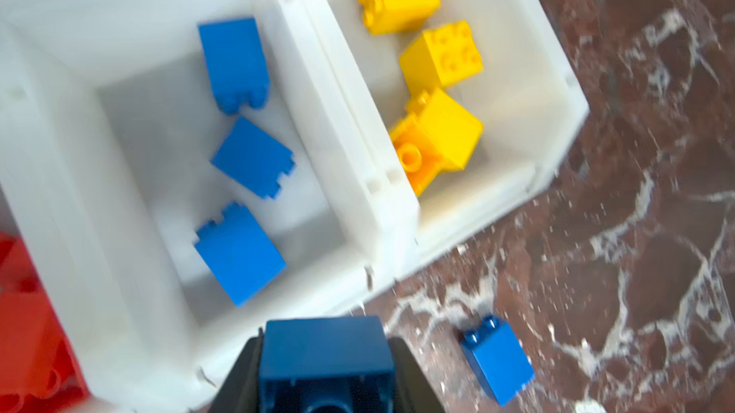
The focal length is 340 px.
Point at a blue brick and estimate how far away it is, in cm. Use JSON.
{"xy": [229, 40], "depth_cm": 19.0}
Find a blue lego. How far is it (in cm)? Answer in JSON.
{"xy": [325, 365], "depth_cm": 7.9}
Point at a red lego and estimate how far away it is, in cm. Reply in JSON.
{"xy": [8, 359], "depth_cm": 14.7}
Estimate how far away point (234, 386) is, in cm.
7.5
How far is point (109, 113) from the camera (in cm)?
20.2
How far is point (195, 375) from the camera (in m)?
0.155
